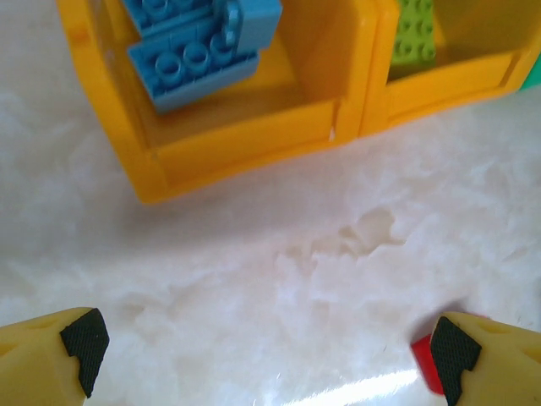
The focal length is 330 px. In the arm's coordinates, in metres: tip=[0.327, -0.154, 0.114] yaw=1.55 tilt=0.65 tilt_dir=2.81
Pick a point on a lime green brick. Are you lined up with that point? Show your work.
Lime green brick: pixel (414, 44)
Spot straight below the gripper: (226, 292)
Offset right in the image ≈ 0.110 m
Offset up in the image ≈ 0.154 m
Image right, in the arm's axes = (cos(yaw), sin(yaw)) = (cos(1.55), sin(1.55)) = (0.021, 1.000)
Image up, in the arm's axes = (-sin(yaw), cos(yaw)) = (-1.000, 0.021)
Move = offset right × image right + offset up × image up = 0.110 × (0.021, 1.000) + 0.154 × (-1.000, 0.021) = (-0.152, 0.113) m
Goal = tip + move = (0.327, -0.154) + (-0.152, 0.113) = (0.175, -0.041) m
Length of the move = √((-0.152)² + 0.113²) = 0.189 m
Lined up (within 0.02 m)? 0.189 ≥ 0.02, so no
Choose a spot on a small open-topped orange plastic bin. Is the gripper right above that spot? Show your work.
Small open-topped orange plastic bin: pixel (324, 89)
Spot straight below the gripper: (226, 292)
Offset right in the image ≈ 0.047 m
Offset up in the image ≈ 0.113 m
Image right, in the arm's axes = (cos(yaw), sin(yaw)) = (cos(1.55), sin(1.55)) = (0.021, 1.000)
Image up, in the arm's axes = (-sin(yaw), cos(yaw)) = (-1.000, 0.021)
Move = offset right × image right + offset up × image up = 0.047 × (0.021, 1.000) + 0.113 × (-1.000, 0.021) = (-0.112, 0.049) m
Goal = tip + move = (0.327, -0.154) + (-0.112, 0.049) = (0.215, -0.105) m
Length of the move = √((-0.112)² + 0.049²) = 0.122 m
Lined up (within 0.02 m)? 0.122 ≥ 0.02, so no
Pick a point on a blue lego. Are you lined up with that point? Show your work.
Blue lego: pixel (184, 65)
Spot straight below the gripper: (226, 292)
Offset right in the image ≈ -0.029 m
Offset up in the image ≈ 0.119 m
Image right, in the arm's axes = (cos(yaw), sin(yaw)) = (cos(1.55), sin(1.55)) = (0.021, 1.000)
Image up, in the arm's axes = (-sin(yaw), cos(yaw)) = (-1.000, 0.021)
Move = offset right × image right + offset up × image up = -0.029 × (0.021, 1.000) + 0.119 × (-1.000, 0.021) = (-0.120, -0.027) m
Goal = tip + move = (0.327, -0.154) + (-0.120, -0.027) = (0.207, -0.181) m
Length of the move = √((-0.120)² + (-0.027)²) = 0.123 m
Lined up (within 0.02 m)? 0.123 ≥ 0.02, so no
